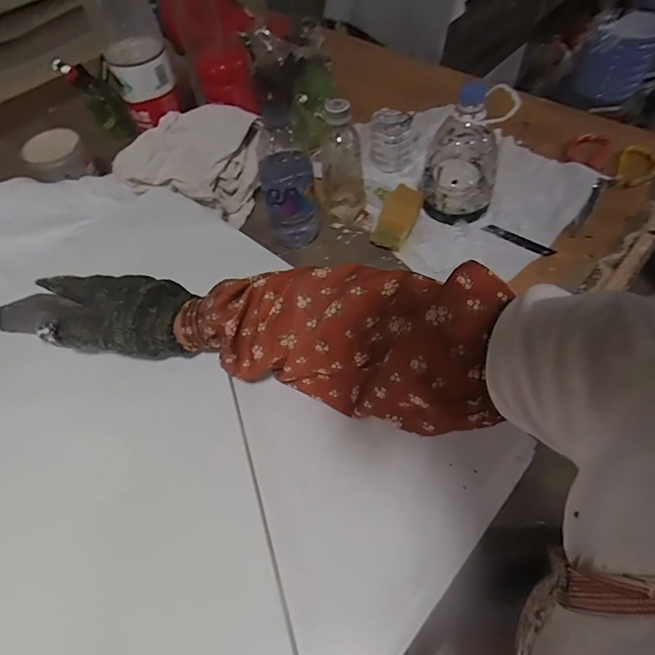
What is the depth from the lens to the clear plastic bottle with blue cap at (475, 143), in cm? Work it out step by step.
Edge pixels: (485, 83), (442, 223)
Physical span parallel to the image plane ≈ 20.1 cm
Apparent span = sqrt((485 - 442)^2 + (223 - 83)^2) = 146 px
Focal length ≈ 440 px
Depth = focal length * physical span / apparent span = 440 * 20.1 / 146 = 60.6 cm
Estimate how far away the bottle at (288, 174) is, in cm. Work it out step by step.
Edge pixels: (274, 100), (295, 248)
Physical span parallel to the image plane ≈ 20.2 cm
Apparent span = sqrt((295 - 274)^2 + (248 - 100)^2) = 149 px
Depth = focal length * physical span / apparent span = 440 * 20.2 / 149 = 59.7 cm
